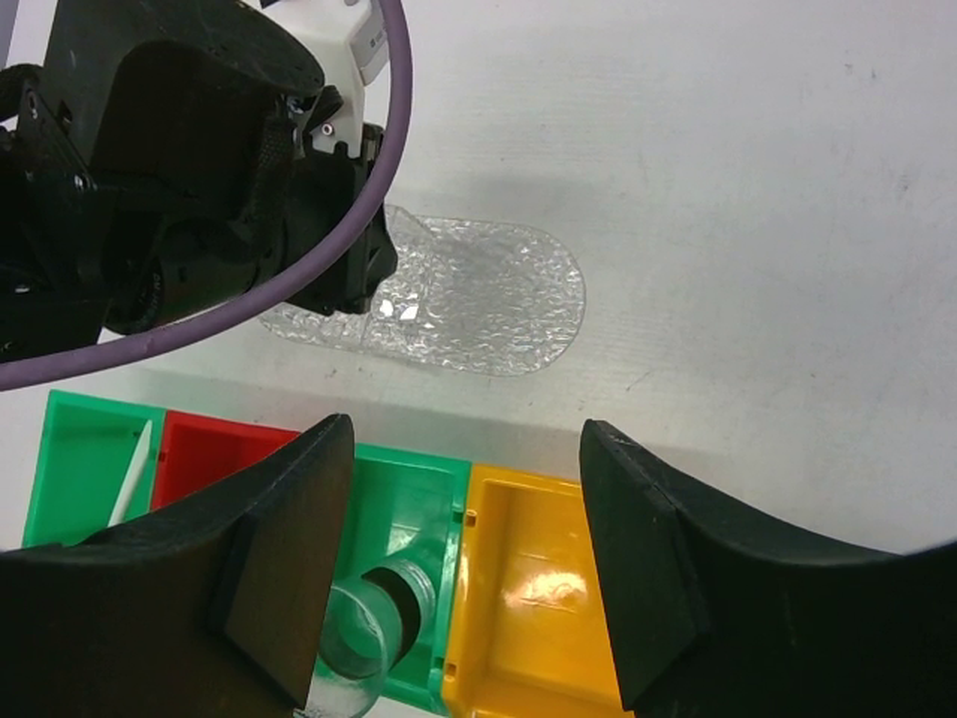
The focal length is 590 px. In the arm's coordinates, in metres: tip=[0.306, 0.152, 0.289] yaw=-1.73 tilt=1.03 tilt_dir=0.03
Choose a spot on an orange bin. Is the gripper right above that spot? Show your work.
Orange bin: pixel (530, 649)
Where the gripper would land: (589, 435)
Offset right in the image ≈ -0.043 m
Offset up in the image ≈ -0.152 m
Image right, in the arm's axes = (cos(yaw), sin(yaw)) = (cos(-1.73), sin(-1.73)) = (-0.159, -0.987)
Image up, in the arm's axes = (-sin(yaw), cos(yaw)) = (0.987, -0.159)
Move = offset right · image right + offset up · image up = -0.043 · (-0.159, -0.987) + (-0.152) · (0.987, -0.159) = (-0.143, 0.067) m
New position = tip + move = (0.306, 0.152) + (-0.143, 0.067) = (0.163, 0.219) m
Length of the move = √((-0.143)² + 0.067²) = 0.158 m
Lined up (within 0.02 m)? 0.158 ≥ 0.02, so no
